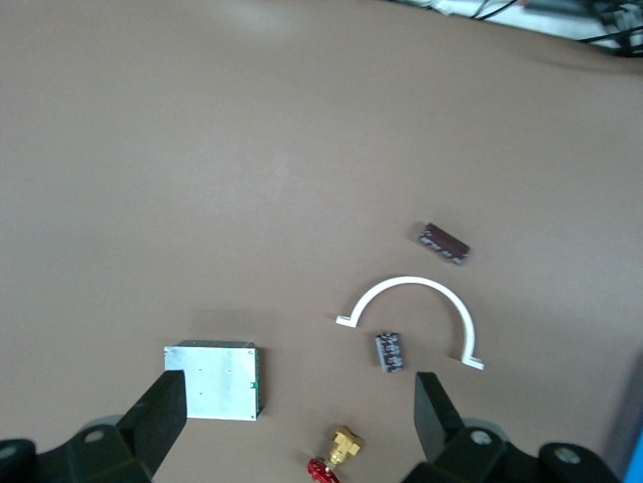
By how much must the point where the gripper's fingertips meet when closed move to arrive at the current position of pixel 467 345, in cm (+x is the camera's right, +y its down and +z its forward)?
(19.6, 6.7, 33.9)

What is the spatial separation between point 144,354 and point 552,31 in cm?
72.9

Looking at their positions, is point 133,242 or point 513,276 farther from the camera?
point 133,242

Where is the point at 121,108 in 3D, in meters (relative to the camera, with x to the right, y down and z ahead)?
(-0.305, -0.206, 0.579)

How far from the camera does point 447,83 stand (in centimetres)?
52.7

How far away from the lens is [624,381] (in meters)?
0.504

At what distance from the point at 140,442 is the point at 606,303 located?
57.7cm

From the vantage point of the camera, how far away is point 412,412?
1.759ft

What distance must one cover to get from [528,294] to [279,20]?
51.3 cm

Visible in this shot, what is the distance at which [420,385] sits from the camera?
14.5 centimetres

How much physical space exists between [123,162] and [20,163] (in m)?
0.170

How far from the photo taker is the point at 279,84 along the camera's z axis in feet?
1.813

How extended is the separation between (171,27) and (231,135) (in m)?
0.187

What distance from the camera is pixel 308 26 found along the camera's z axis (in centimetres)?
54.7

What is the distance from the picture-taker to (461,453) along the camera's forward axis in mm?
98

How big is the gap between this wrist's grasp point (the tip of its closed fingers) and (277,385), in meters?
0.421

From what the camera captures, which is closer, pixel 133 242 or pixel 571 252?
pixel 571 252

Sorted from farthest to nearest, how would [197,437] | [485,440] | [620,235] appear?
[197,437] → [620,235] → [485,440]

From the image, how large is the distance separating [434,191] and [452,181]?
28mm

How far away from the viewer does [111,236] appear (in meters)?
0.583

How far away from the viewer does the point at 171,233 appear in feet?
1.879

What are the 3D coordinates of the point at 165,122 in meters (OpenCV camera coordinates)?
(-0.235, -0.182, 0.572)

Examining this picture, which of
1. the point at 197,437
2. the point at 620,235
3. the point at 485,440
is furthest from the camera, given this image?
the point at 197,437

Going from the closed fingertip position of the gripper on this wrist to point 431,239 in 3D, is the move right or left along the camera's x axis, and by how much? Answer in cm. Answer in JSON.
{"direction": "right", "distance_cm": 15.0}

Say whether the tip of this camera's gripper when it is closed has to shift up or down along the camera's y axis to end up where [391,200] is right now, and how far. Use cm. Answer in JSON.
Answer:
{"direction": "up", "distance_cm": 12.4}

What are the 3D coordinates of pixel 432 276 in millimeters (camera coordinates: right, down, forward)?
(147, 42, 532)
